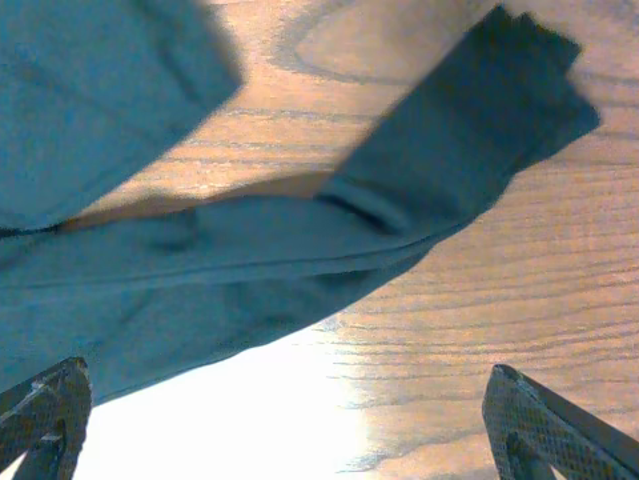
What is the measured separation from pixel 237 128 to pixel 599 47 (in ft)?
0.655

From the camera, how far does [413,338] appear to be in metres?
0.249

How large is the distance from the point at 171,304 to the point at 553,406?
219mm

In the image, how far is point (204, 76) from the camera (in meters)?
0.249

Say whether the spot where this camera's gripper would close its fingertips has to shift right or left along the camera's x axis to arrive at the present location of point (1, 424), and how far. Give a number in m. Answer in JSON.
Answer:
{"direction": "left", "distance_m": 0.042}

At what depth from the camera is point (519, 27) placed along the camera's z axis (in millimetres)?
238

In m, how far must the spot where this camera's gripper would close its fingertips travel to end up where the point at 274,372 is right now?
0.167

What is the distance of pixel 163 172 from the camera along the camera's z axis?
254mm

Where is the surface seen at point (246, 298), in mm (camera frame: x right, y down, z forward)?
(-43, 34, 252)

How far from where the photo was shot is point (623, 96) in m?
0.238

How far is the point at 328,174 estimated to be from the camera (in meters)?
0.248

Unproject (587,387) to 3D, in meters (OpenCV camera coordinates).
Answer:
(0.145, 0.080, 0.245)

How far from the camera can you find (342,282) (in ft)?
0.815

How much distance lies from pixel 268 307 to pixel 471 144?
0.479 ft

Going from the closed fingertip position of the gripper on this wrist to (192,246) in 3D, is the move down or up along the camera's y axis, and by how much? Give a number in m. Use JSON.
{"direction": "up", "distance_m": 0.031}

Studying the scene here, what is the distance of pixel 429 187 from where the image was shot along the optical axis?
0.797ft

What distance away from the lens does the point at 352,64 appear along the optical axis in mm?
245

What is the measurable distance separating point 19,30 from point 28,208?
0.112 metres

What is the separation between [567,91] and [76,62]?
283mm

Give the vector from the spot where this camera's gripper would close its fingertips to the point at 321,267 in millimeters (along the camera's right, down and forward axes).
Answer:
(8, -19, 150)

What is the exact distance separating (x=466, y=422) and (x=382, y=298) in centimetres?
8.4

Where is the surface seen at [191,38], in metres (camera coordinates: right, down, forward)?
(-0.076, -0.119, 0.249)
